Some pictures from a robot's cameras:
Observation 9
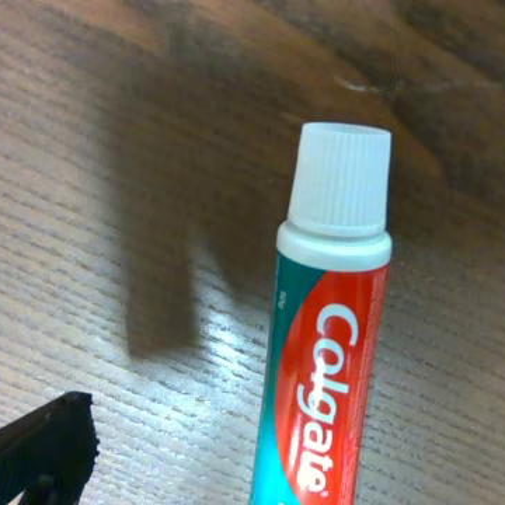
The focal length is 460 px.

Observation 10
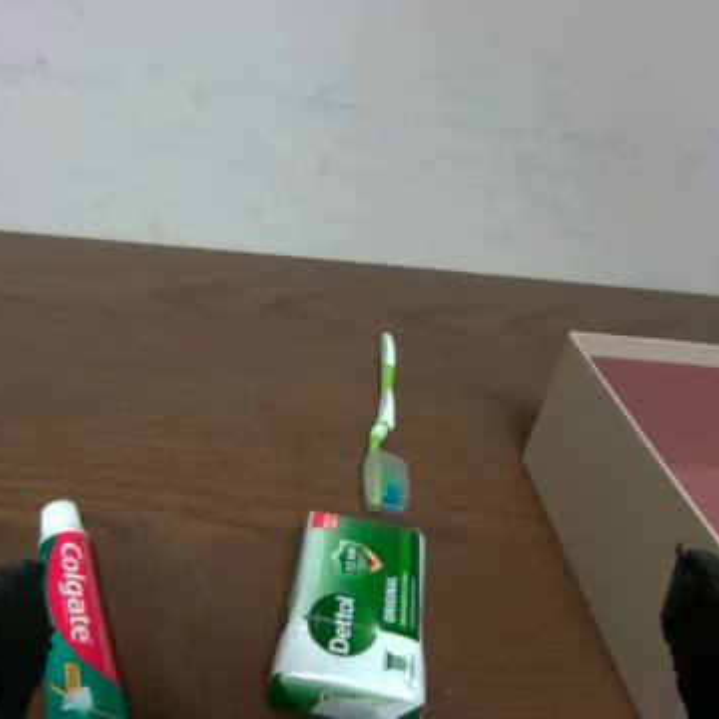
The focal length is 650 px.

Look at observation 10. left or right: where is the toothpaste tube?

left

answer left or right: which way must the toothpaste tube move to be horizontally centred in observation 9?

left

